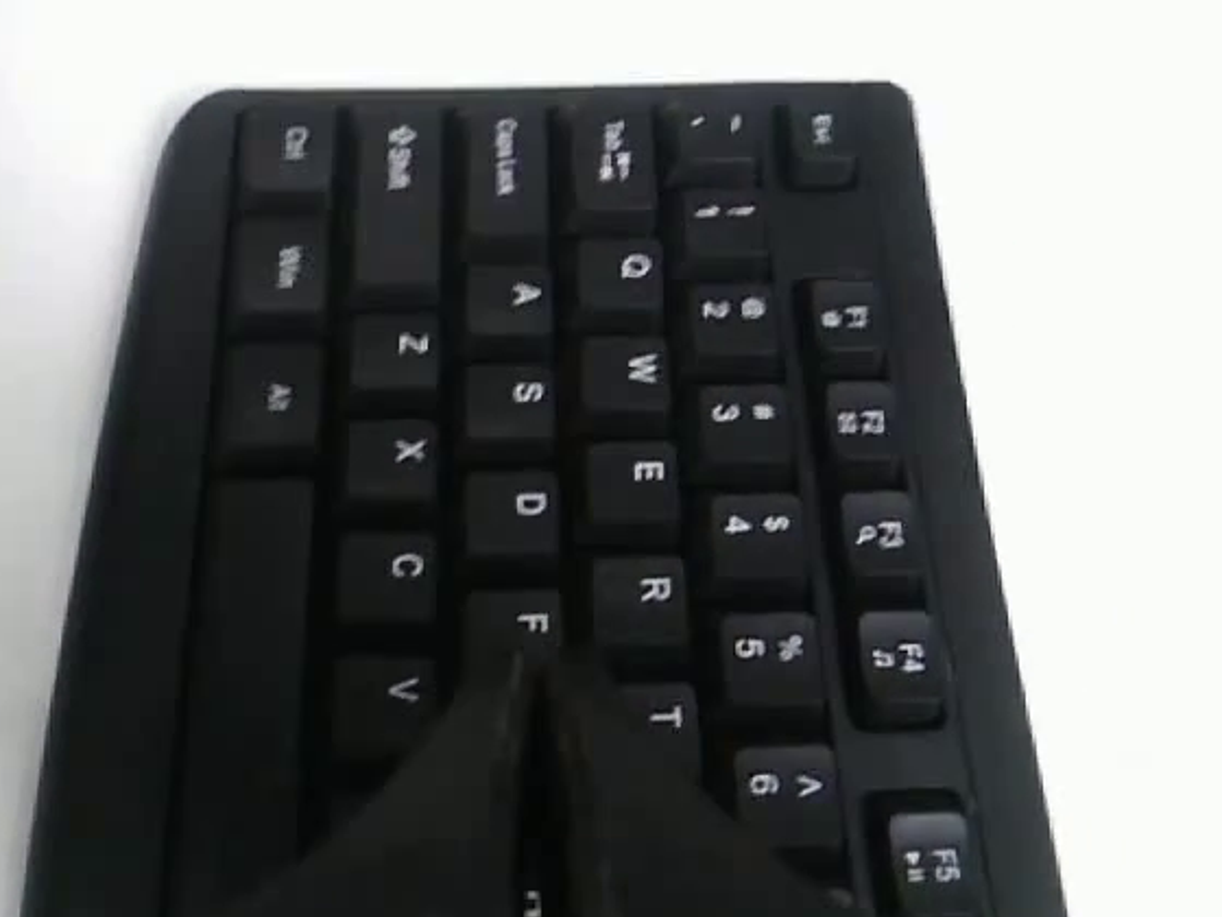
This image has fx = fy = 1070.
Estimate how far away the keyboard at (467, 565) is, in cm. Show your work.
Actual size ≈ 14.4 cm
Edge pixels: (76, 566), (992, 564)
Apparent size = √((992 - 76)² + (566 - 564)²) = 916 px
Depth = focal length · actual size / apparent size = 1070 · 14.4 / 916 = 16.8 cm
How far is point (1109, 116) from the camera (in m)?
0.224
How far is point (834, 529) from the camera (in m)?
0.169
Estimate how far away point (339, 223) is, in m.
0.188
